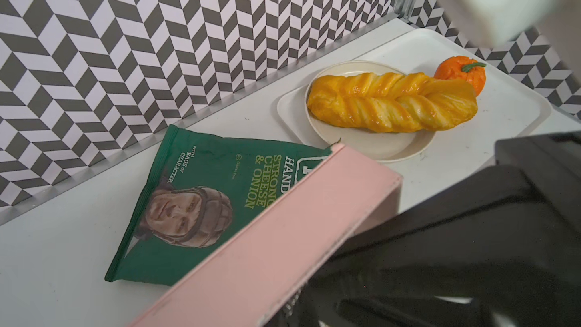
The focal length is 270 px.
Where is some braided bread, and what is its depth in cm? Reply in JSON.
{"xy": [392, 105], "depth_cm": 37.2}
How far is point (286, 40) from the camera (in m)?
0.461
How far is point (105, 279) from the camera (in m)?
0.307
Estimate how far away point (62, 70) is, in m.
0.295
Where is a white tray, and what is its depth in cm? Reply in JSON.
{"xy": [512, 101], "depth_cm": 44.0}
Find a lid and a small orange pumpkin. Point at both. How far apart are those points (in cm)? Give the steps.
Lid: at (258, 249), depth ≈ 8.9 cm
Small orange pumpkin: at (461, 73), depth ≈ 40.3 cm
Gap across the image ≈ 31.9 cm
Depth gap = 40.3 - 8.9 = 31.4 cm
Straight-line distance = √(gap across the image² + depth gap²) = √(31.9² + 31.4²) = 44.8 cm
